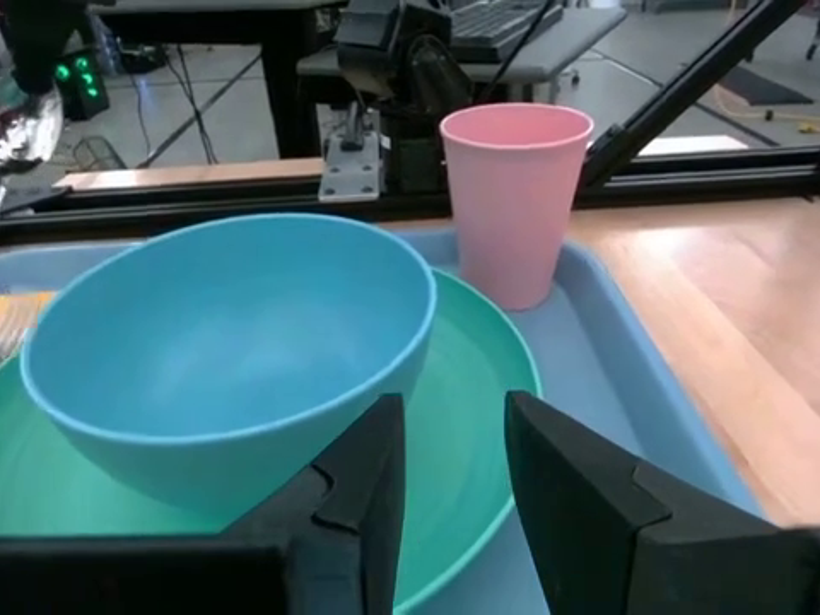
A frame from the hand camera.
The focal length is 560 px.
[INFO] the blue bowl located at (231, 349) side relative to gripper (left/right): Left.
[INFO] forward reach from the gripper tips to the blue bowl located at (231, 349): 0.152 m.
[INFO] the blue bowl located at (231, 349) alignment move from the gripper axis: Left 0.092 m; down 0.053 m.
